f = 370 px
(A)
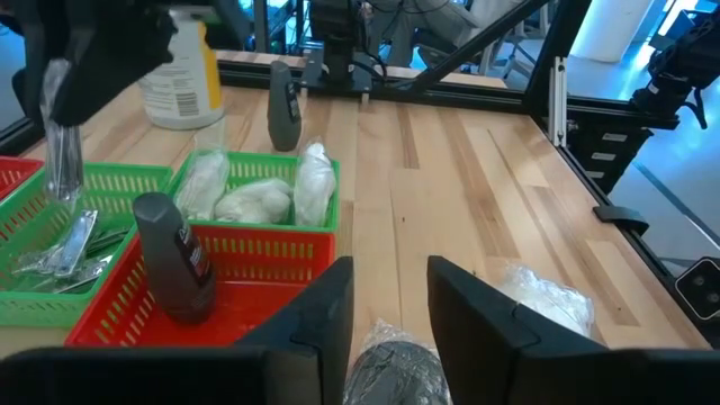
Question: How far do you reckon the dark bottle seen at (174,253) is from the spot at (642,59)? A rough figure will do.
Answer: ~521cm.

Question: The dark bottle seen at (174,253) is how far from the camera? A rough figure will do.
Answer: ~23cm.

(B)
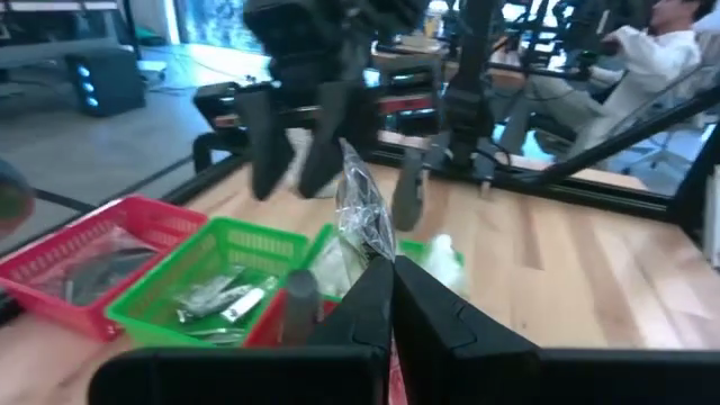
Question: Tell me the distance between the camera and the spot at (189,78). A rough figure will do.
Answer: ~424cm.

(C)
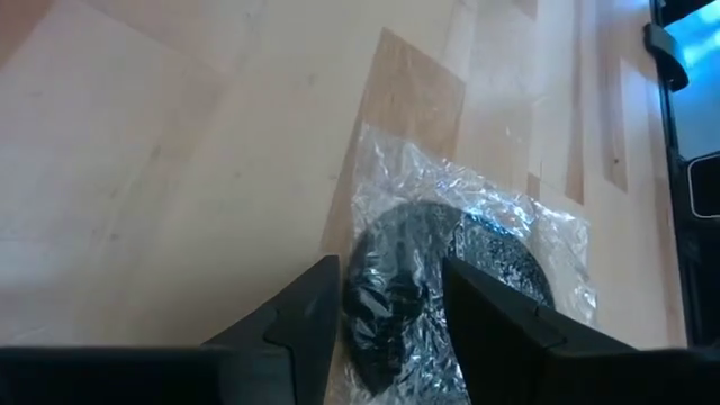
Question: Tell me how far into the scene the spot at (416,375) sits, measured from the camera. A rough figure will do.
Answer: ~11cm.

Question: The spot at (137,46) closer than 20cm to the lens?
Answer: Yes.

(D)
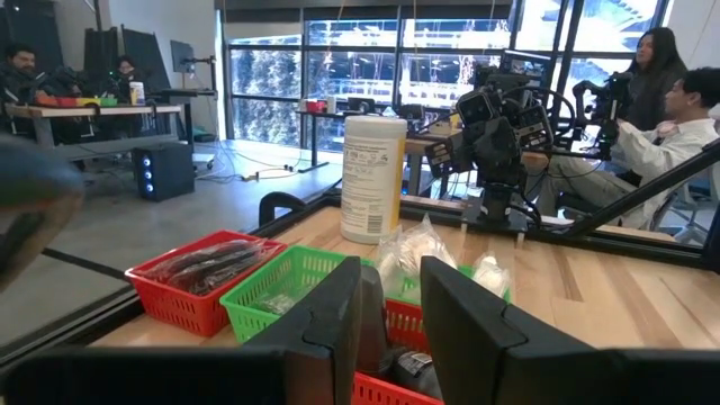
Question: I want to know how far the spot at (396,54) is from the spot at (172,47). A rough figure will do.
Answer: ~275cm.

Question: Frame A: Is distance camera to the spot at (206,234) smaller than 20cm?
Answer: No.

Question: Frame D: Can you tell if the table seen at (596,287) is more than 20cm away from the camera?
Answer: Yes.

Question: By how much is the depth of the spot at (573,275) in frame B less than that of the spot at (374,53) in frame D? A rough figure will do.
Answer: 431cm.

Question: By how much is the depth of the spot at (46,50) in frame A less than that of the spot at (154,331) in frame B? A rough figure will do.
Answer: 6cm.

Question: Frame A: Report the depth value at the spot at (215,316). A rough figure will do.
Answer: ~29cm.

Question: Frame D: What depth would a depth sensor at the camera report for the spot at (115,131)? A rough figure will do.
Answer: ~348cm.

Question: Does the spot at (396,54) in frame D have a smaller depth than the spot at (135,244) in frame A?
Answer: No.

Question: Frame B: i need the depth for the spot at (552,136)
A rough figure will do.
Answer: ~221cm.

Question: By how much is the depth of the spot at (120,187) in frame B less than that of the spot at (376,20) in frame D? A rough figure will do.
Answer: 247cm.

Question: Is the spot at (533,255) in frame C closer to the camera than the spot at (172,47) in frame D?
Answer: Yes.

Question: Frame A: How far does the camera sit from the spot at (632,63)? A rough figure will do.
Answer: ~391cm.

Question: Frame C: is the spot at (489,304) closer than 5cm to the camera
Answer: No.

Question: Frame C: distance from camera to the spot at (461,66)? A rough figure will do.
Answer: ~16cm.

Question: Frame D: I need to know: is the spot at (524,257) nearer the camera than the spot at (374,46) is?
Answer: Yes.

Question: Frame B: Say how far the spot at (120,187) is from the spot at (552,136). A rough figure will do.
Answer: ~264cm.

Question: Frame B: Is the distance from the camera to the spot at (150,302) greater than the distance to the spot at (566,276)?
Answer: No.

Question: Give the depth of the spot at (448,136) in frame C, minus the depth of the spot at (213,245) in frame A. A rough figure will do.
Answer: -15cm.

